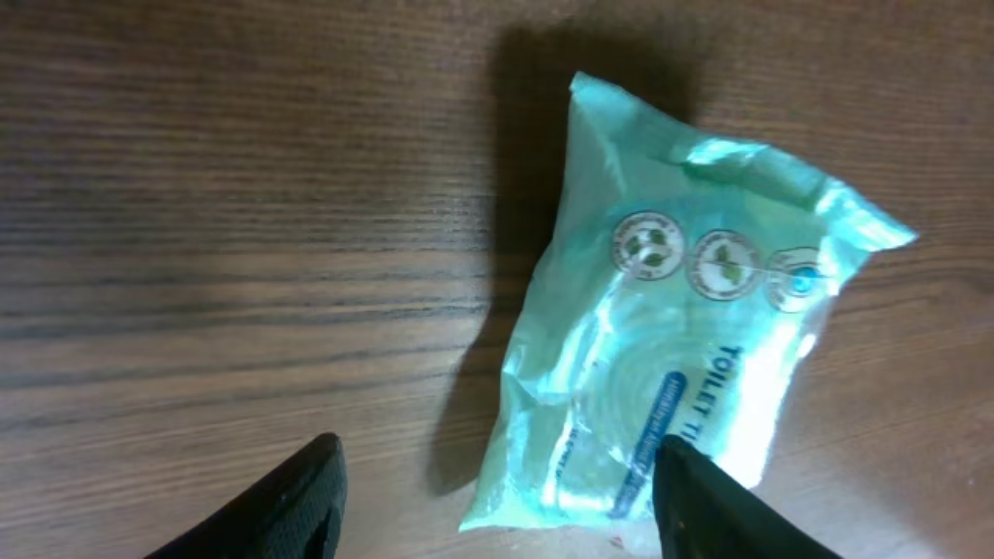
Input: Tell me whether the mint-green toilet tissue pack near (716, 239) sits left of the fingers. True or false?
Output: False
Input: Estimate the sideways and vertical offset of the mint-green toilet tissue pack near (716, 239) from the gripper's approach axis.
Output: 0.049 metres to the right, 0.033 metres up
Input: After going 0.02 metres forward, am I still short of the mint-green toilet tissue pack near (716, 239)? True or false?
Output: True
